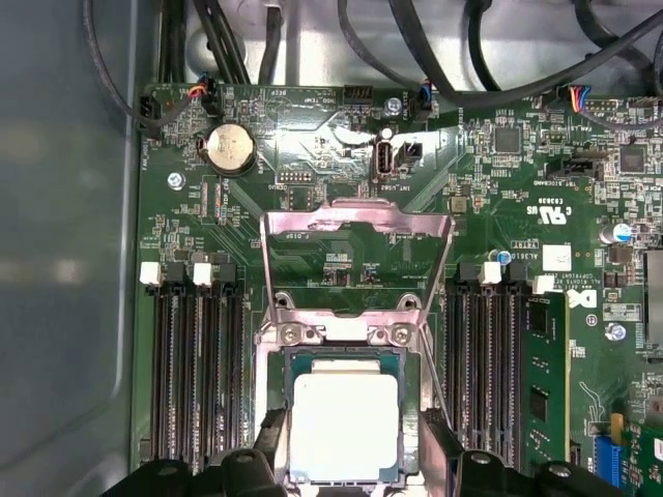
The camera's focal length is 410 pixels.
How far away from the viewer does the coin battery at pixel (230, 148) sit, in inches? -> approx. 6.9 inches
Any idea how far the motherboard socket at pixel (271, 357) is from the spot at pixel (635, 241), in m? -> approx. 0.172 metres
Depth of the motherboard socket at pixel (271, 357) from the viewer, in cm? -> approx. 17.5 centimetres
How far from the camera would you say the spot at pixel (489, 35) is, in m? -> approx. 0.199 metres
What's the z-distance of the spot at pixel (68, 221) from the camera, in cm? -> approx. 13.3 centimetres
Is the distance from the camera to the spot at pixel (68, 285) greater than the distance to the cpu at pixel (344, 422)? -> no
